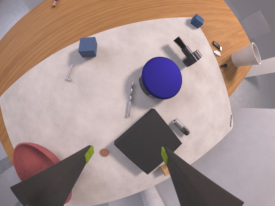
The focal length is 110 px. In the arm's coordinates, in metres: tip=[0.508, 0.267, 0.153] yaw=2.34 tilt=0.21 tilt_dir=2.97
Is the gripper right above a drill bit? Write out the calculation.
Drill bit: at (129, 101)
Spot straight below the gripper: (122, 128)
Gap right in the image ≈ 0.016 m
Gap up in the image ≈ 0.054 m
Image right, in the arm's axes = (cos(yaw), sin(yaw)) = (cos(2.34), sin(2.34)) = (-0.696, 0.718)
Image up, in the arm's axes = (-sin(yaw), cos(yaw)) = (-0.718, -0.696)
Move = gap right · image right + gap up · image up = 0.016 · (-0.696, 0.718) + 0.054 · (-0.718, -0.696) = (-0.050, -0.026) m
Goal = tip + move = (0.508, 0.267) + (-0.050, -0.026) = (0.458, 0.241) m
Length of the move = √((-0.050)² + (-0.026)²) = 0.056 m
Lined up (within 0.02 m)? 0.056 ≥ 0.02, so no
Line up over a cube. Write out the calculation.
Cube: at (164, 170)
Spot straight below the gripper: (122, 128)
Gap right in the image ≈ 0.091 m
Gap up in the image ≈ -0.100 m
Image right, in the arm's axes = (cos(yaw), sin(yaw)) = (cos(2.34), sin(2.34)) = (-0.696, 0.718)
Image up, in the arm's axes = (-sin(yaw), cos(yaw)) = (-0.718, -0.696)
Move = gap right · image right + gap up · image up = 0.091 · (-0.696, 0.718) + (-0.100) · (-0.718, -0.696) = (0.008, 0.135) m
Goal = tip + move = (0.508, 0.267) + (0.008, 0.135) = (0.516, 0.402) m
Length of the move = √(0.008² + 0.135²) = 0.135 m
Lined up already (within 0.02 m)? 0.135 ≥ 0.02, so no
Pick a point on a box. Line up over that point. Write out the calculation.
Box: at (147, 141)
Spot straight below the gripper: (122, 128)
Gap right in the image ≈ 0.048 m
Gap up in the image ≈ -0.023 m
Image right, in the arm's axes = (cos(yaw), sin(yaw)) = (cos(2.34), sin(2.34)) = (-0.696, 0.718)
Image up, in the arm's axes = (-sin(yaw), cos(yaw)) = (-0.718, -0.696)
Move = gap right · image right + gap up · image up = 0.048 · (-0.696, 0.718) + (-0.023) · (-0.718, -0.696) = (-0.017, 0.050) m
Goal = tip + move = (0.508, 0.267) + (-0.017, 0.050) = (0.491, 0.317) m
Length of the move = √((-0.017)² + 0.050²) = 0.053 m
Lined up already (within 0.02 m)? 0.053 ≥ 0.02, so no
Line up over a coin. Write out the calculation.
Coin: at (104, 152)
Spot straight below the gripper: (122, 128)
Gap right in the image ≈ -0.037 m
Gap up in the image ≈ -0.053 m
Image right, in the arm's axes = (cos(yaw), sin(yaw)) = (cos(2.34), sin(2.34)) = (-0.696, 0.718)
Image up, in the arm's axes = (-sin(yaw), cos(yaw)) = (-0.718, -0.696)
Move = gap right · image right + gap up · image up = -0.037 · (-0.696, 0.718) + (-0.053) · (-0.718, -0.696) = (0.064, 0.010) m
Goal = tip + move = (0.508, 0.267) + (0.064, 0.010) = (0.572, 0.277) m
Length of the move = √(0.064² + 0.010²) = 0.065 m
Lined up already (within 0.02 m)? 0.065 ≥ 0.02, so no
